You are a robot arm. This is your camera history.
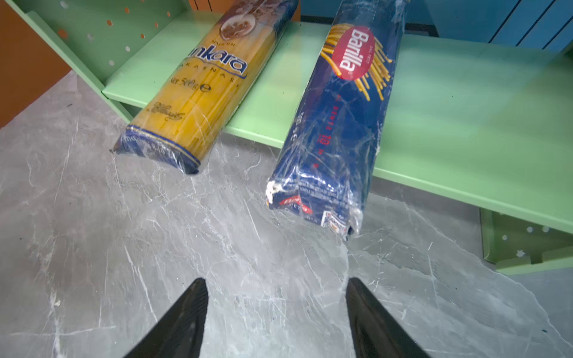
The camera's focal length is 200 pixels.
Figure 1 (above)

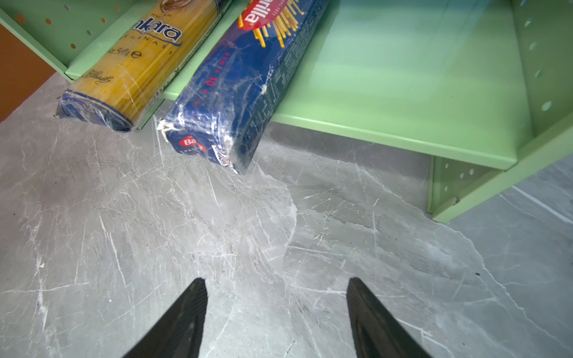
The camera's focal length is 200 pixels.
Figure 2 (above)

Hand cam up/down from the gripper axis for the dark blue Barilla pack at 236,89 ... up
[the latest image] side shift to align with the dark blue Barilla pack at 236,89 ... 2.6 centimeters to the left
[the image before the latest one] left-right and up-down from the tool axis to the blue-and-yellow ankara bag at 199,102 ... 6.7 centimeters to the left and 6.0 centimeters up
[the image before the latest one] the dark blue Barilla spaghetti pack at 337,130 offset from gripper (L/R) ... 3.9 centimeters to the right
